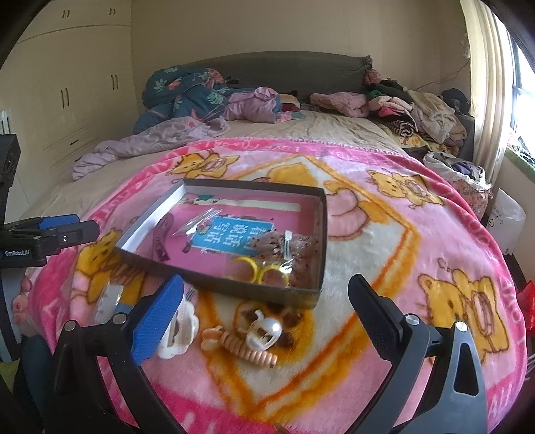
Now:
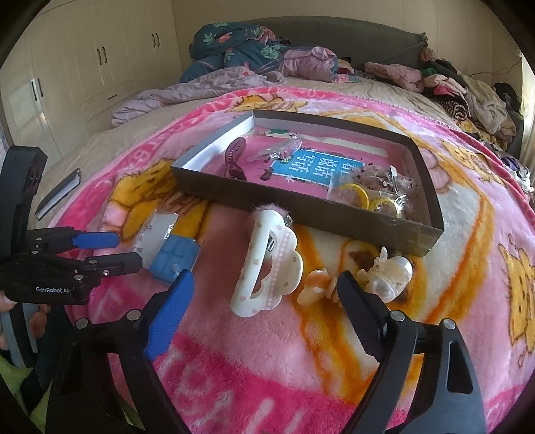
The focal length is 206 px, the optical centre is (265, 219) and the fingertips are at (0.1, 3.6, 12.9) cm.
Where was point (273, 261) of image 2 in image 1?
[179, 323]
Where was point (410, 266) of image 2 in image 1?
[277, 326]
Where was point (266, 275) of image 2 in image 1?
[177, 332]
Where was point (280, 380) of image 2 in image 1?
[196, 400]
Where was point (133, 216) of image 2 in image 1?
[94, 284]
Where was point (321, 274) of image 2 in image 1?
[213, 330]
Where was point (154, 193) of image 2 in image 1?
[107, 264]
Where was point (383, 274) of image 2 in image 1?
[255, 332]
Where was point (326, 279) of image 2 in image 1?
[218, 334]
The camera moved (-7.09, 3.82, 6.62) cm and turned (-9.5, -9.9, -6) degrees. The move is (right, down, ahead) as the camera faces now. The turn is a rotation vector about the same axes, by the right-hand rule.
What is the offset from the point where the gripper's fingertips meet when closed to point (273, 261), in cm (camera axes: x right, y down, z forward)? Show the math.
Match in image 1: (179, 323)
Lens distortion: too large to triangulate
Depth by eye ~ 13.6 cm
Right of the camera = (x - centre x) * depth / focal length = (273 - 265) * 13.6 / 206 = 0.5 cm
Down from the camera = (y - centre y) * depth / focal length = (261 - 219) * 13.6 / 206 = 2.8 cm
Offset = (right, down, depth) - fingertips = (0.5, 2.8, 13.6) - (0.1, 3.6, 12.9) = (0.4, -0.8, 0.7) cm
Would the fingertips close on that exact spot? maybe
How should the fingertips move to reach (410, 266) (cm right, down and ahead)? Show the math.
Match in image 1: (277, 326)
Lens distortion: too large to triangulate
Depth by eye ~ 11.8 cm
Right of the camera ~ 10.3 cm
Down from the camera ~ 3.4 cm
Offset = (right, down, depth) - fingertips = (10.3, 3.4, 11.8) - (0.1, 3.6, 12.9) = (10.2, -0.2, -1.1) cm
Would the fingertips close on that exact spot? no
